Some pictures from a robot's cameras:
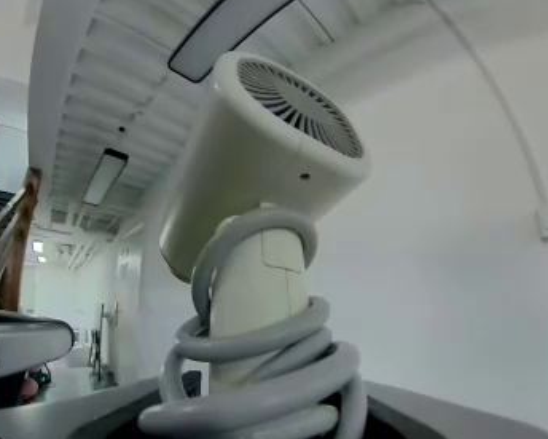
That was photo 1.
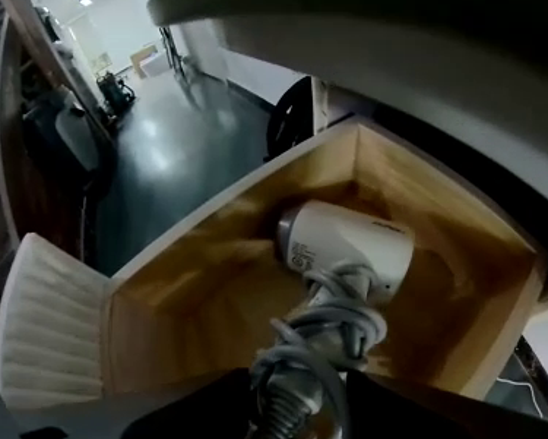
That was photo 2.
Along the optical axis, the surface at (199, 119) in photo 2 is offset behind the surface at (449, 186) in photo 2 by 1.5 metres.
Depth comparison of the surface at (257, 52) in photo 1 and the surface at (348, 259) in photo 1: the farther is the surface at (257, 52) in photo 1.
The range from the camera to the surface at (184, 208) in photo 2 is 1.1 metres.
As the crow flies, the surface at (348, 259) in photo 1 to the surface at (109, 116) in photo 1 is 2.0 metres.
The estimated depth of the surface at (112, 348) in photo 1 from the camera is 2.7 metres.
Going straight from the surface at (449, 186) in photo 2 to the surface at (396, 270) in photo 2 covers 0.1 metres.
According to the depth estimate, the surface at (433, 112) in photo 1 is 0.8 metres from the camera.
